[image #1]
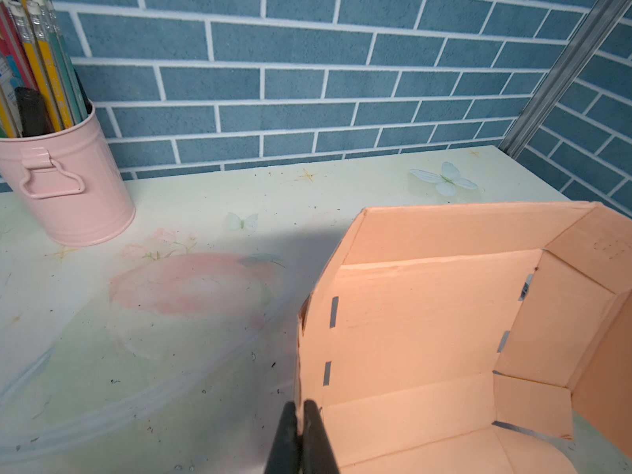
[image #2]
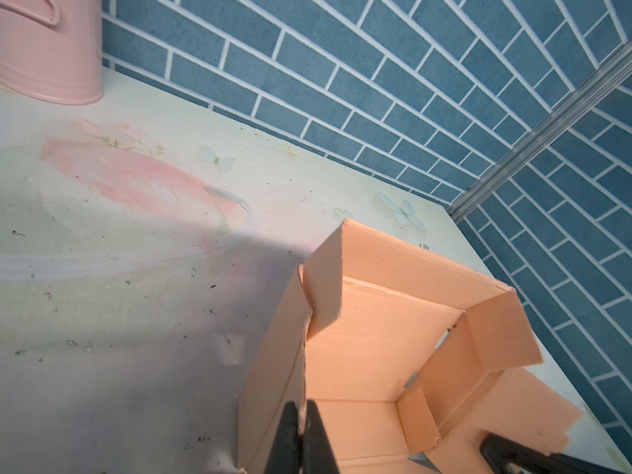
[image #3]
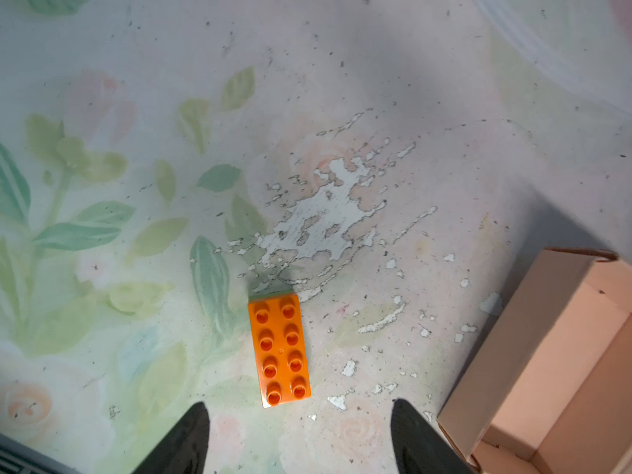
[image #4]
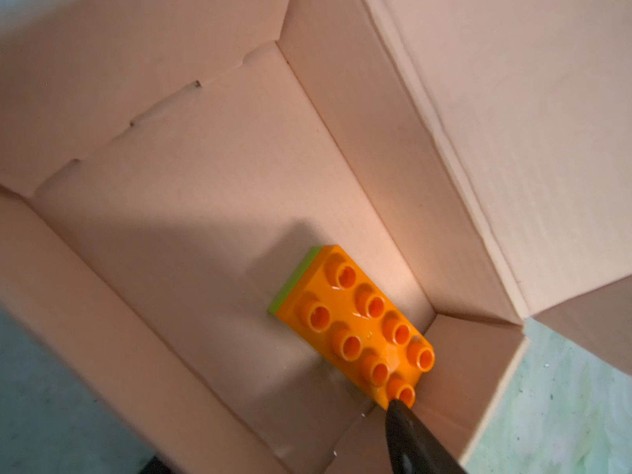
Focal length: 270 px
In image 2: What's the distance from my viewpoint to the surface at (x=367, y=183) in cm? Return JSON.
{"estimate_cm": 56.0}
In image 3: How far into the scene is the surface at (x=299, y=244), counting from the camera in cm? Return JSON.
{"estimate_cm": 18.4}
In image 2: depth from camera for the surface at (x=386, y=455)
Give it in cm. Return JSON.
{"estimate_cm": 19.3}
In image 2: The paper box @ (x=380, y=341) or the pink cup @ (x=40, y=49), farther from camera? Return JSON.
{"estimate": "pink cup"}
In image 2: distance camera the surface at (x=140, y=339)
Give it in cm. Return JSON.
{"estimate_cm": 16.6}
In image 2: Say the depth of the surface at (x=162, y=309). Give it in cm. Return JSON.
{"estimate_cm": 18.7}
